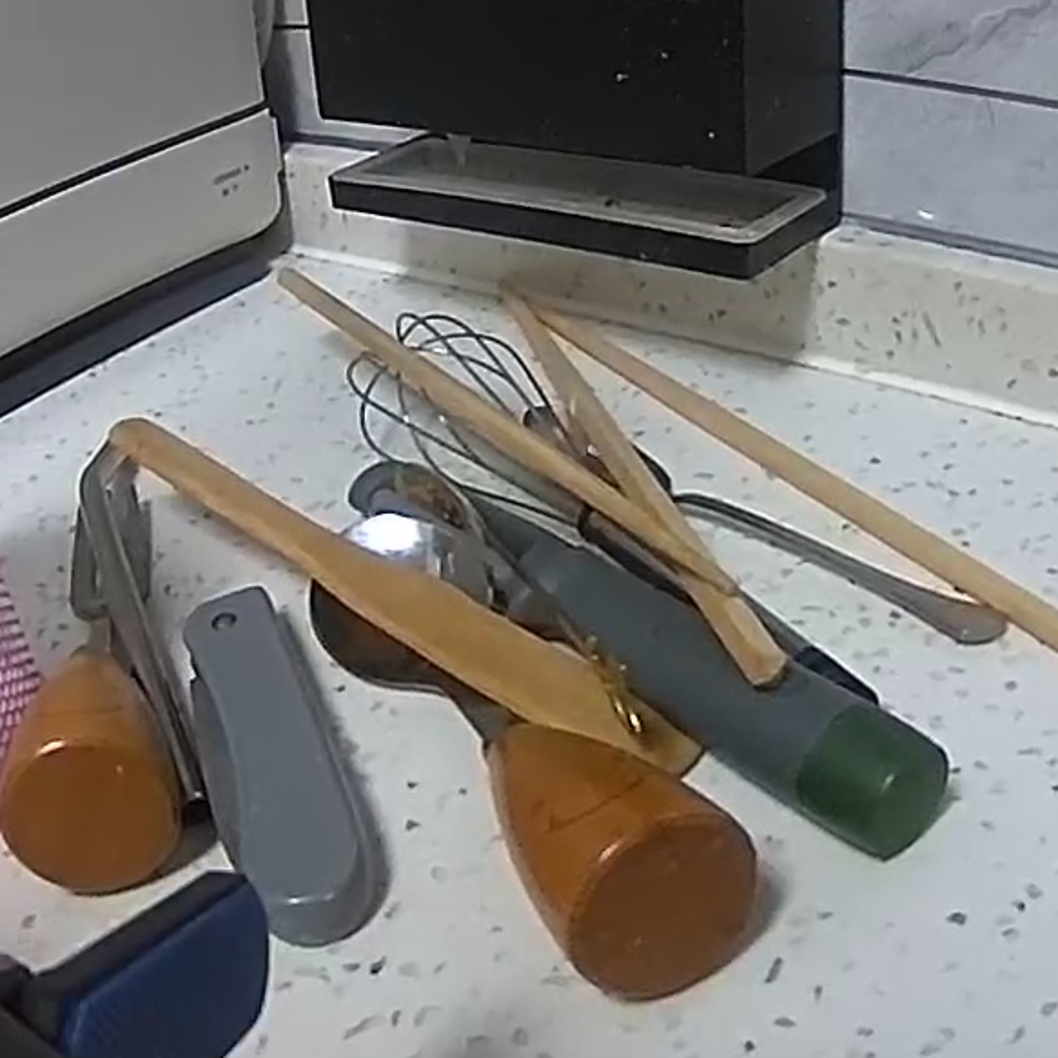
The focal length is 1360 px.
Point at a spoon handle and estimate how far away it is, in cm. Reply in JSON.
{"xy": [636, 870], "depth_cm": 20.6}
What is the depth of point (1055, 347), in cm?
36.8
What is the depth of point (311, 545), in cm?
30.2
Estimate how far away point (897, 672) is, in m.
0.291
